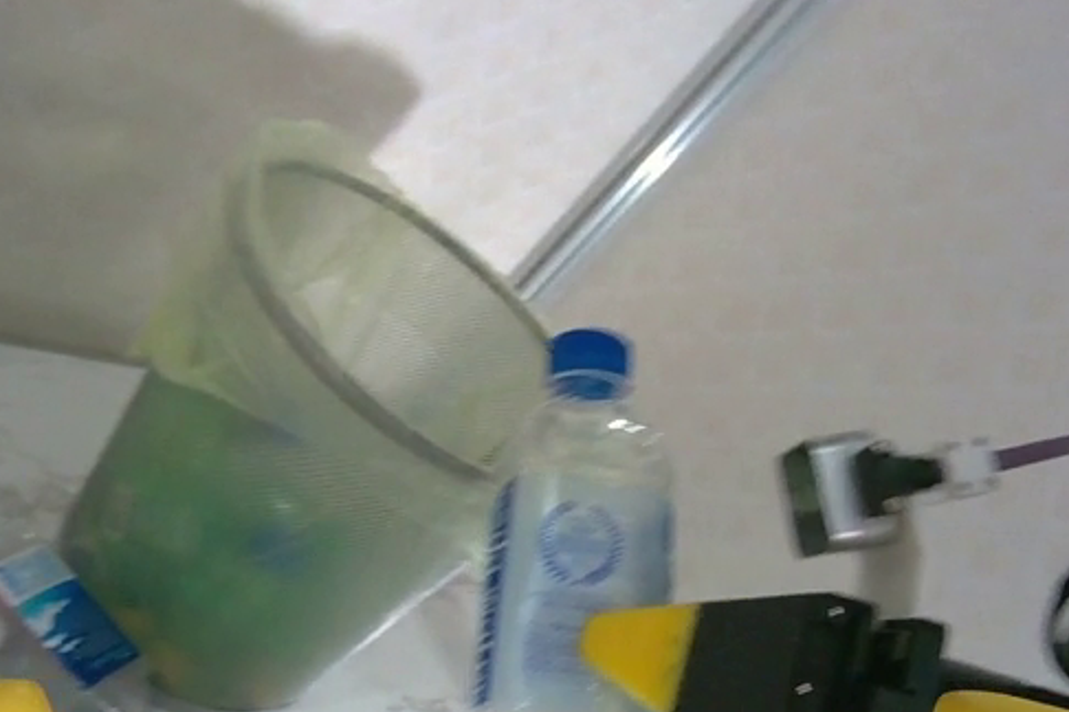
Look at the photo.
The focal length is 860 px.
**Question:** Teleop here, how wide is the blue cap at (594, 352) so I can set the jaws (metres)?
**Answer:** From the image, the width of the blue cap at (594, 352) is estimated at 0.03 meters.

